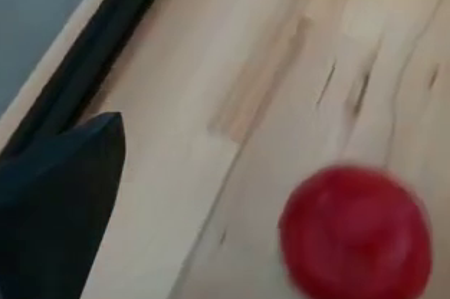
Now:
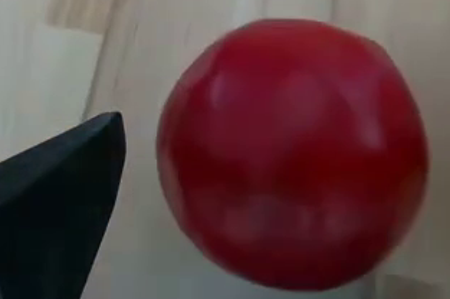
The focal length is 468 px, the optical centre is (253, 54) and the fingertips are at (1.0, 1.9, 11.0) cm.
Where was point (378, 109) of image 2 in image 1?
[409, 229]
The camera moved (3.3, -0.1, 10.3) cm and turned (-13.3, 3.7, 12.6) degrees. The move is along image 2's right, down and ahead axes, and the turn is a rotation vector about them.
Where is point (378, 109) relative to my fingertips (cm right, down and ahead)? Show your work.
In image 1: (409, 229)
Lens distortion: small
With the camera's turn undone = (409, 229) rotated by (13.3, -3.7, -12.6) degrees = (390, 80)
Parallax in y = 80 − 109 = -29 px
Pixels from centre = 80 − 54 = 26 px
Depth = (focal length × move down − pixels from centre × move ahead) ÷ parallax = (468 × (-0.1) − 26 × 10.3) ÷ (-29) = (-46.8 − 267.8) ÷ (-29) = -314.6 ÷ (-29) = 10.8 cm
Right of the camera = (x − centre x) × depth ÷ focal length = (378 − 253) × 10.8 ÷ 468 = 2.9 cm
Down from the camera = (y − centre y) × depth ÷ focal length = (109 − 54) × 10.8 ÷ 468 = 1.3 cm
Offset = (right, down, depth) − fingertips = (2.9, 1.3, 10.8) − (1.0, 1.9, 11.0) = (1.9, -0.6, -0.2) cm
Between the fingers? yes
